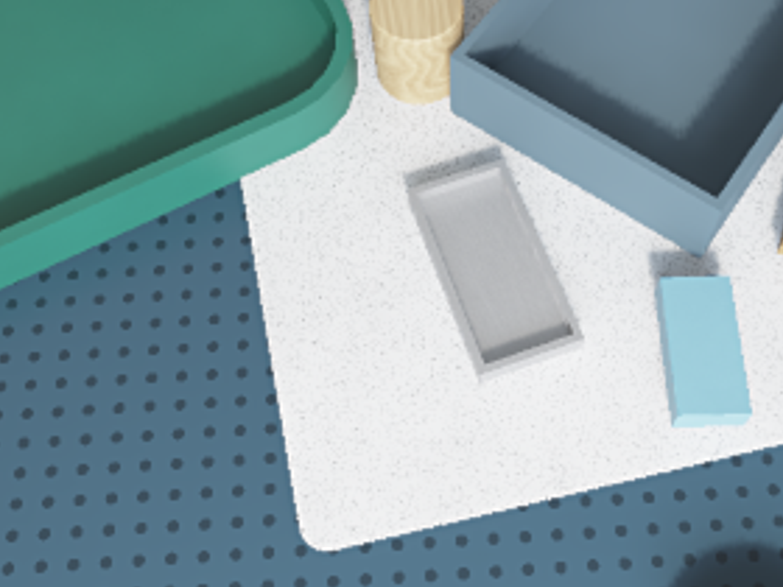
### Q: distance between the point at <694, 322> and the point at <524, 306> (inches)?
3.4 inches

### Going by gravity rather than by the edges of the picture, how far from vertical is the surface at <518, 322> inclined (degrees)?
90°

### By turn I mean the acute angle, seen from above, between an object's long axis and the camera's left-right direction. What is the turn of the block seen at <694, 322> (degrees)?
90°

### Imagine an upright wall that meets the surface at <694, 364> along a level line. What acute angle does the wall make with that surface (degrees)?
90°

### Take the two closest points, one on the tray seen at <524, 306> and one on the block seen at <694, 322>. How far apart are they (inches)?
1.6 inches

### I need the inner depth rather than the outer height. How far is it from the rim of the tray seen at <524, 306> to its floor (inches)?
0.3 inches

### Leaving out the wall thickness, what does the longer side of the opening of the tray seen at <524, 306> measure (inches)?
4.1 inches

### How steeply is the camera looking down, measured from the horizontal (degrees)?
65°

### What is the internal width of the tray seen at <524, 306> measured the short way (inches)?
1.9 inches

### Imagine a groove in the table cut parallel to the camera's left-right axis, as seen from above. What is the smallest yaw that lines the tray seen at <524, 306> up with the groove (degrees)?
71°

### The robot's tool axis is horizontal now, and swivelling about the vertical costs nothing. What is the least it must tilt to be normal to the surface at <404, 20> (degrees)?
89°

